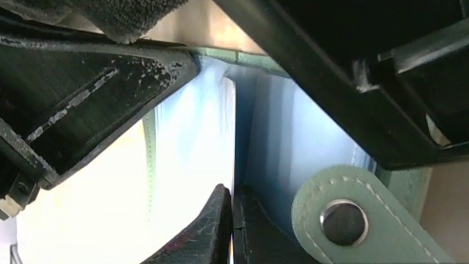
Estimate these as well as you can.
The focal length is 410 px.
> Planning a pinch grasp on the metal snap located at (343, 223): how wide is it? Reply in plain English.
About 1.0 cm, judging by the image.
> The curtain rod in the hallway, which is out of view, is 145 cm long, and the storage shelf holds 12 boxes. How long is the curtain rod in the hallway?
The curtain rod in the hallway is 145 cm long.
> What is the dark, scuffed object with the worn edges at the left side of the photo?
It looks like one of the gripper's fingers or jaws.
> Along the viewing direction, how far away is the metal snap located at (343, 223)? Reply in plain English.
That's 9.7 cm.
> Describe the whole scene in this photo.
This is a close view past dark gripper parts, with a worn black one at the left and another at the upper right. Between them is a pale blue surface with greenish edging, and a grey-green tab with a round metal fastener sits at the lower right. The lower left is very bright and washed out.
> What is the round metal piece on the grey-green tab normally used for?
It is normally used to fasten a flap or strap closed by pressing it onto a matching part.
